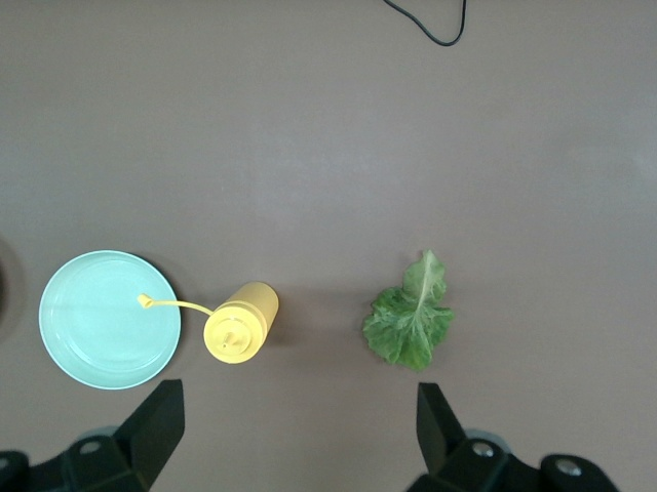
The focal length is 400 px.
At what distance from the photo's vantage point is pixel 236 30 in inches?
21.60

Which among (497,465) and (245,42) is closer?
(497,465)

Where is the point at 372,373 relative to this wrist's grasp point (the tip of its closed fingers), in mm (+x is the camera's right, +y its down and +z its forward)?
(71, 125, 416)

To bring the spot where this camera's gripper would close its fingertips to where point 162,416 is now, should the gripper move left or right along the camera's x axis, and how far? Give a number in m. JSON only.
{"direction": "left", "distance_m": 0.045}

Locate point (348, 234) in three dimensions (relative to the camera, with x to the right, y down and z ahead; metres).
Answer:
(0.025, -0.019, 0.566)

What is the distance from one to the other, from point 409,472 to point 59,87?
753mm

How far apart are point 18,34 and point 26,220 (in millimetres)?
259

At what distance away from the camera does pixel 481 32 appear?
1.800ft

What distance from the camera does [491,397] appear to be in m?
0.582

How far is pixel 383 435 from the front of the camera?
0.586 m

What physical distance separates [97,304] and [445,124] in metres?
0.558

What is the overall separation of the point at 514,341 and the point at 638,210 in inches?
10.13

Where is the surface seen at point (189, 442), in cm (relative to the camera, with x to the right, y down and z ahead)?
(-21.1, 29.1, 58.8)

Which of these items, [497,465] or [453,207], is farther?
[453,207]

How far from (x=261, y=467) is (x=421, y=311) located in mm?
335

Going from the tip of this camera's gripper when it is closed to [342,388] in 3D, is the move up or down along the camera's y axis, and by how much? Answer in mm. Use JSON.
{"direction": "down", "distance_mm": 148}

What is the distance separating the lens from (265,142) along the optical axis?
0.558 metres

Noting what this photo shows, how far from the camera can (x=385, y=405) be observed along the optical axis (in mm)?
583

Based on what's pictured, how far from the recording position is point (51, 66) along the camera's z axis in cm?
55.2

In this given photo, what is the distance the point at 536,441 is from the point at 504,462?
1.970 feet

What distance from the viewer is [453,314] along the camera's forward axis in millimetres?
559

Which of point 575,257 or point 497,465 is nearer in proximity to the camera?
point 497,465

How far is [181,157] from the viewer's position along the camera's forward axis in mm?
560

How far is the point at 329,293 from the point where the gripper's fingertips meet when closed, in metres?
0.408

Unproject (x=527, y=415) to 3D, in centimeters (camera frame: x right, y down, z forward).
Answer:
(29.1, 24.9, 58.4)
